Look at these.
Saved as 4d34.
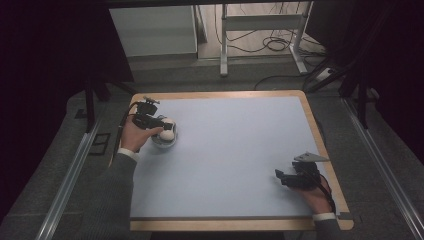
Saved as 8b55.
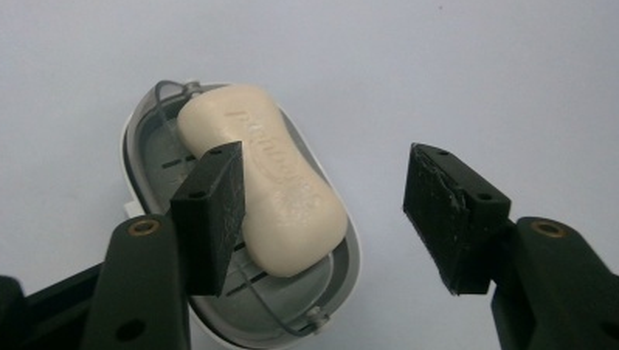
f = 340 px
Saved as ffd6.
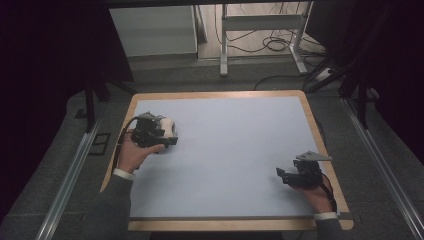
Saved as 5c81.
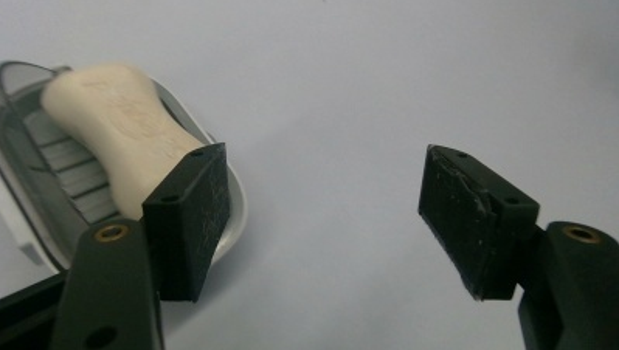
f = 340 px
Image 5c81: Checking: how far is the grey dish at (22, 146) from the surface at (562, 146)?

0.355 metres

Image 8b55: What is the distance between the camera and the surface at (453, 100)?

0.236 metres

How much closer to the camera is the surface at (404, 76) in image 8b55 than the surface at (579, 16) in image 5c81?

0.112 metres

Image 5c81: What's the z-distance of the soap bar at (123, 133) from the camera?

0.146 metres

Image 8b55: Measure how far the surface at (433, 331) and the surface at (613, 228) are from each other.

0.147 metres

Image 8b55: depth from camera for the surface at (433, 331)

0.191 metres

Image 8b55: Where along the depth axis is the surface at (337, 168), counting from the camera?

0.209 metres

